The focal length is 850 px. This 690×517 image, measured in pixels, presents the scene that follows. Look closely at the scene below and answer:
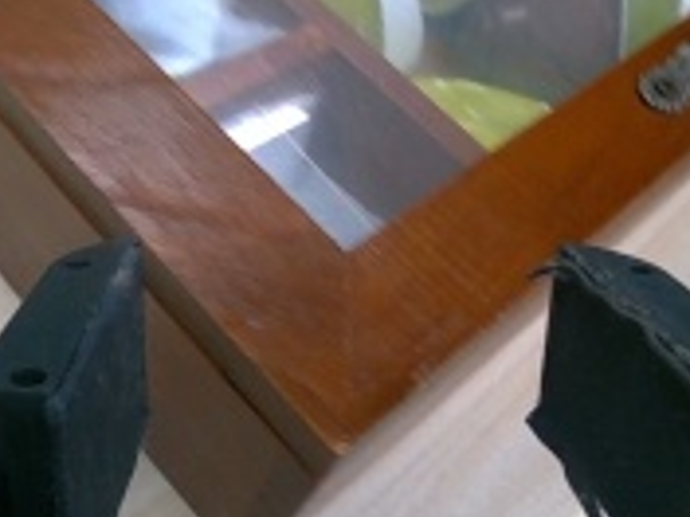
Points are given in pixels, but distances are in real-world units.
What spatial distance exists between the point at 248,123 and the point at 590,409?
8.2 centimetres

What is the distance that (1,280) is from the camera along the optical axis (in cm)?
17.3

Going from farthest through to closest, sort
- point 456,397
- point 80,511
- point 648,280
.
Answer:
point 456,397
point 648,280
point 80,511

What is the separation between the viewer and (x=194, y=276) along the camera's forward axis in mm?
120

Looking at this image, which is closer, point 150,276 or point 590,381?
point 590,381

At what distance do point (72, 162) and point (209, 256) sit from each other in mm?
26

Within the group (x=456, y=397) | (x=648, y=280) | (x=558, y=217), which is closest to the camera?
(x=648, y=280)

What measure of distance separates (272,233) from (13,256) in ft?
0.211

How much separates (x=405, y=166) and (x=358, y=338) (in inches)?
1.68

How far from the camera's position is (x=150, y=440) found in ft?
0.513

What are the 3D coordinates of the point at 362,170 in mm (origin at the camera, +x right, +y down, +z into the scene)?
(3, -15, 151)

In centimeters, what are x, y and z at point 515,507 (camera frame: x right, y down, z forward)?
(3.5, 5.2, 17.9)

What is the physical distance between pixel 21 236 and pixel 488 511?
4.23 inches

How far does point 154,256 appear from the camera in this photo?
4.78 inches

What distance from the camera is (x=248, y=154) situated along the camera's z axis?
13.4cm

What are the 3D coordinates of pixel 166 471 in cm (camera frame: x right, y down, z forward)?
(-3.4, 4.0, 15.8)

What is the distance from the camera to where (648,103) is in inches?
6.63

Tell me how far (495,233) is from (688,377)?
66 mm

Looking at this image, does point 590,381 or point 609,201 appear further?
point 609,201

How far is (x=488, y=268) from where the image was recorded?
0.137m

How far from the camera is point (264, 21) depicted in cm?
16.5

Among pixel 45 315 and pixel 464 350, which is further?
pixel 464 350

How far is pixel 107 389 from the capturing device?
0.083 metres
